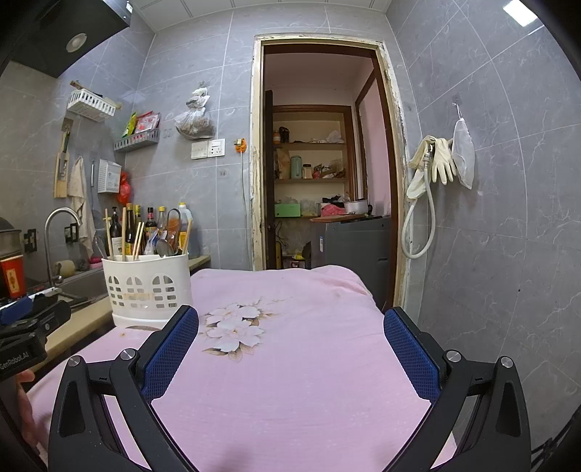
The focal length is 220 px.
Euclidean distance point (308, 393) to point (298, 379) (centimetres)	2.7
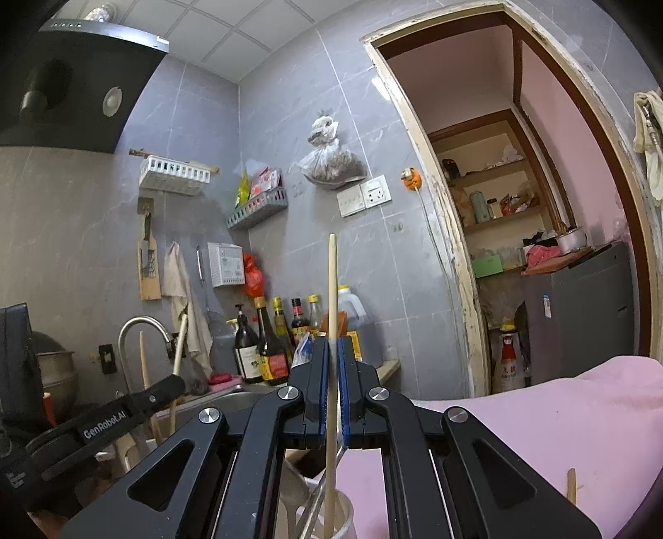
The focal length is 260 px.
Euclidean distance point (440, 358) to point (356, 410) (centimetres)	67.0
